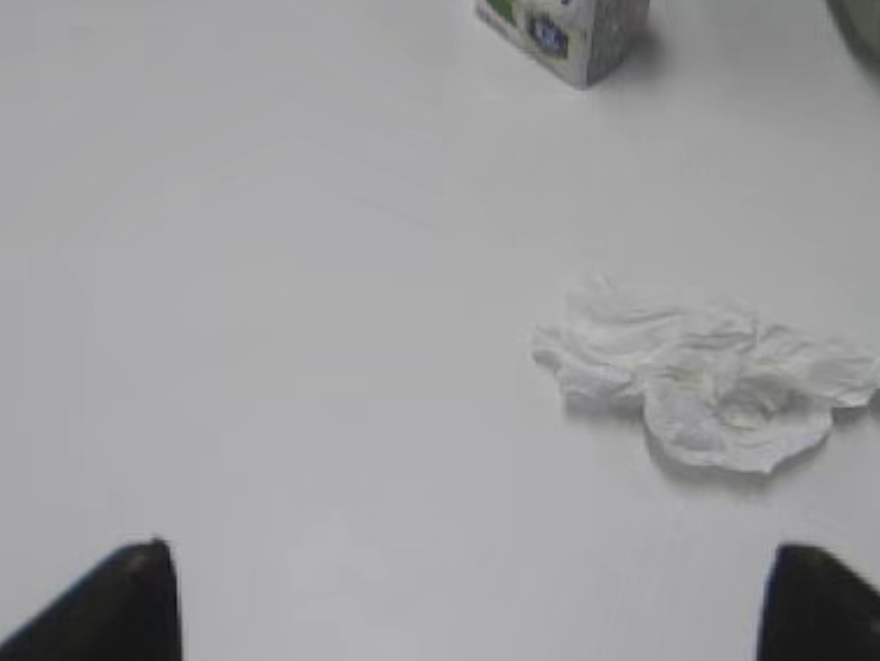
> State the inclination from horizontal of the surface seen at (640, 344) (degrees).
about 40 deg
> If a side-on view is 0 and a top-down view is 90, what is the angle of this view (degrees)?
about 61 deg
